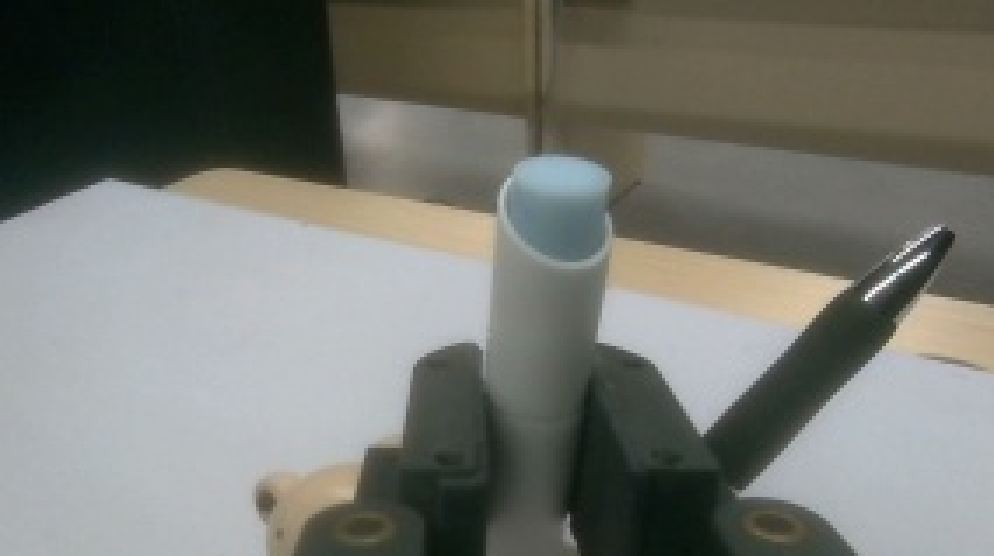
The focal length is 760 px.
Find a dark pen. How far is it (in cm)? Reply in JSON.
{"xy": [845, 333], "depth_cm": 12.7}
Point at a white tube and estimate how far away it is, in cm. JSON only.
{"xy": [551, 253], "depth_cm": 8.3}
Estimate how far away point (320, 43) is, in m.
1.30
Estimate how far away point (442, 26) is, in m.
1.71
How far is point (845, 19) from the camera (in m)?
1.33
